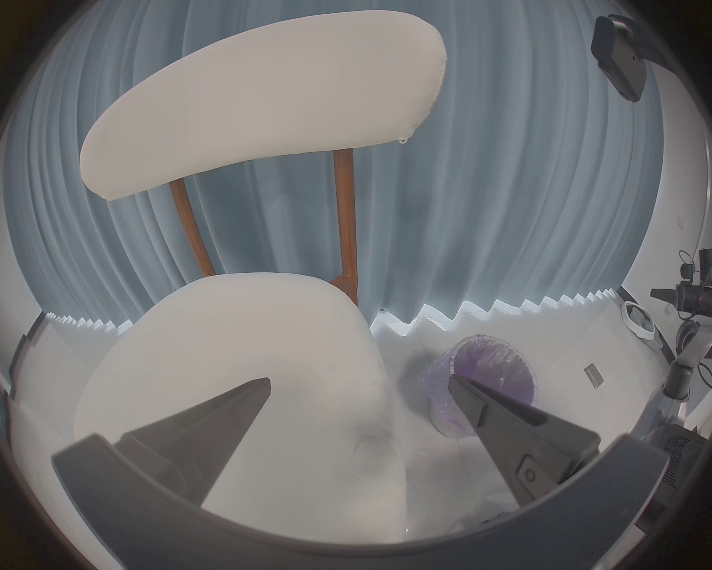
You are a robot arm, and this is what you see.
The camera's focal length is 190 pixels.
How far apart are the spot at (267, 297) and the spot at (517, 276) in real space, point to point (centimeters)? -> About 104.7 centimeters apart.
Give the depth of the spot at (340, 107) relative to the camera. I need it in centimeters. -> 14.9 centimeters from the camera.
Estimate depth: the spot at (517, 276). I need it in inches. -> The camera is 30.0 inches from the spot at (517, 276).
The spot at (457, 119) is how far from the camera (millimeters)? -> It's about 347 millimeters away.
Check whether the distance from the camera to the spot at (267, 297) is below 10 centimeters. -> no
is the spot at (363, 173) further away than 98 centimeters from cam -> no
